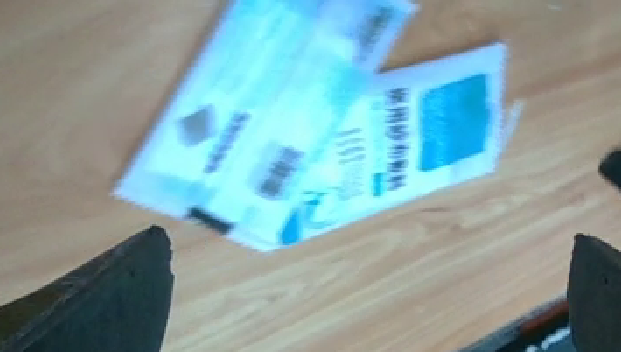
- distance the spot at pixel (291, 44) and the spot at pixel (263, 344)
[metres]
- roughly 0.122m
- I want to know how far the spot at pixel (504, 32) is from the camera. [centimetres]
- The depth is 29.1cm.
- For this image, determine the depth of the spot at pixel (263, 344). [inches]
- Looks like 11.9in.
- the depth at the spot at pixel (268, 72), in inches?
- The spot at pixel (268, 72) sits about 9.8in away.
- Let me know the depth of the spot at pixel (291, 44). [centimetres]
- 24.8cm or so.
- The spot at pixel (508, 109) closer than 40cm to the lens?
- Yep.
